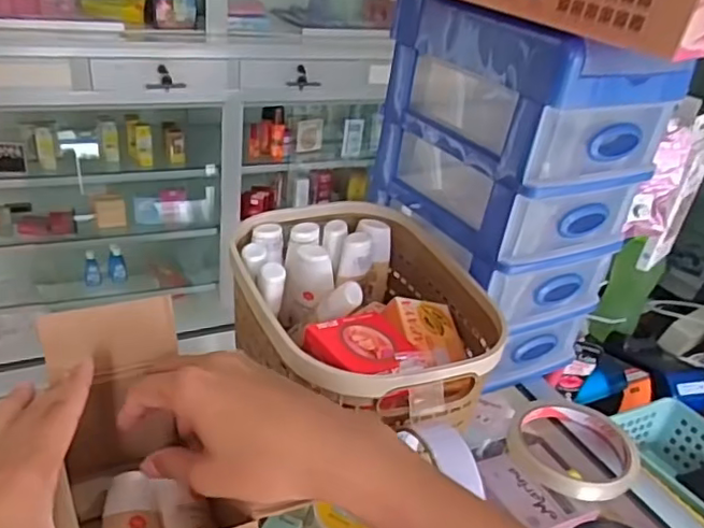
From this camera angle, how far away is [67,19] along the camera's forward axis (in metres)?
1.621

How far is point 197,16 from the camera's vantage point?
1.751 metres

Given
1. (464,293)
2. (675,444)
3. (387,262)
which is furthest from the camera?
(675,444)

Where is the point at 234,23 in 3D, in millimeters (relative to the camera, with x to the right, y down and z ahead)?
(-331, -656, 1868)

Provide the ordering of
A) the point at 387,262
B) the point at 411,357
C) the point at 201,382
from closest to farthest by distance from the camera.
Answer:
1. the point at 201,382
2. the point at 411,357
3. the point at 387,262

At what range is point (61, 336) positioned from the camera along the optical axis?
0.351 meters

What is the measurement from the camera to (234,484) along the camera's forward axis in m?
0.288

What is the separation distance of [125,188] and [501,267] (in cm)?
150.5

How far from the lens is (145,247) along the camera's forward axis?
6.799ft

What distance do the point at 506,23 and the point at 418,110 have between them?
104 mm

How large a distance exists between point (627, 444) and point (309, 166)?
1.588 metres

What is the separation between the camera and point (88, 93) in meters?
1.551

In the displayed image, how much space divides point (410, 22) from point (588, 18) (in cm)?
16.1

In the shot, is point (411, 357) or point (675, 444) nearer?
point (411, 357)

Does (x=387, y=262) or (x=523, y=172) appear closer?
(x=523, y=172)

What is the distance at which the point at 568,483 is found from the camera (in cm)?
45.2

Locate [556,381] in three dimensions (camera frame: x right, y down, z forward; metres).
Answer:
(0.217, 0.128, 0.693)

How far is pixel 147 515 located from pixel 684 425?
2.325ft

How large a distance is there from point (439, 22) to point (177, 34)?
4.726 feet

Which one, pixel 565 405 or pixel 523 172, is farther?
pixel 565 405

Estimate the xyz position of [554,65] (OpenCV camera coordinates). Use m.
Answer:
(0.120, -0.116, 0.413)

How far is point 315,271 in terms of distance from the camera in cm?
50.5

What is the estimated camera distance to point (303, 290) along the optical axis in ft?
1.700
